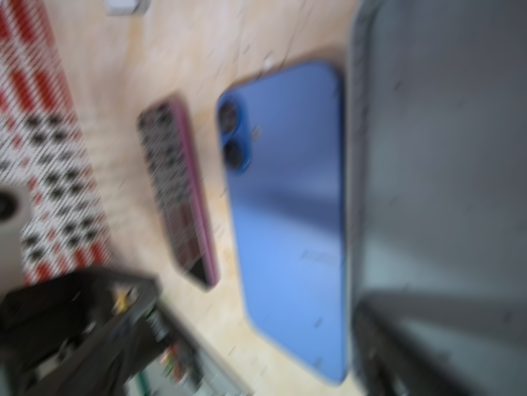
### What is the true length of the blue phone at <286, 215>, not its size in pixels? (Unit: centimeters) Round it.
15cm

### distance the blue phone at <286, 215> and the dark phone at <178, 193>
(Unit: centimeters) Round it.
10cm

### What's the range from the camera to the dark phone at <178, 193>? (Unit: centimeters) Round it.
18cm

